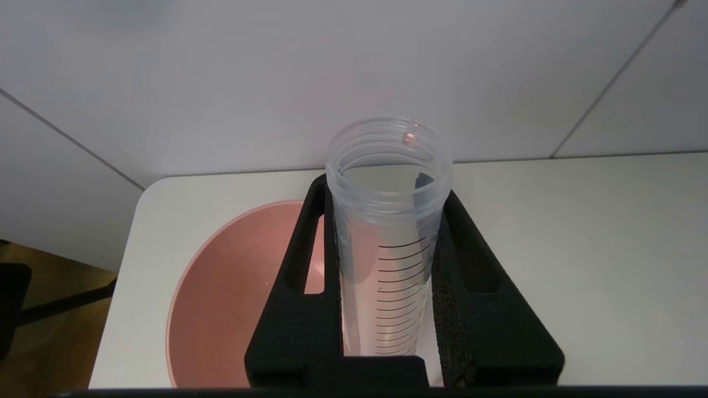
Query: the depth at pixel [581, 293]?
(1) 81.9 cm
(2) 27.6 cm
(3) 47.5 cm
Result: 2
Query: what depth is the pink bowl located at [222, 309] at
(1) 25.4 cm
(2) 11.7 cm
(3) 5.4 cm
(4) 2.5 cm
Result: 1
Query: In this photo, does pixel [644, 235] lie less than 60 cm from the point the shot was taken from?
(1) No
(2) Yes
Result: 2
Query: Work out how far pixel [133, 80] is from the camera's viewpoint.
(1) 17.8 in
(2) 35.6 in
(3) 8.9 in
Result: 3
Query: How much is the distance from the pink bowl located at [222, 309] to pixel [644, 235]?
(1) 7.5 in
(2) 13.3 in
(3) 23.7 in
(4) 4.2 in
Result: 2
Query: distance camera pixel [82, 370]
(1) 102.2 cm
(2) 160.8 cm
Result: 1
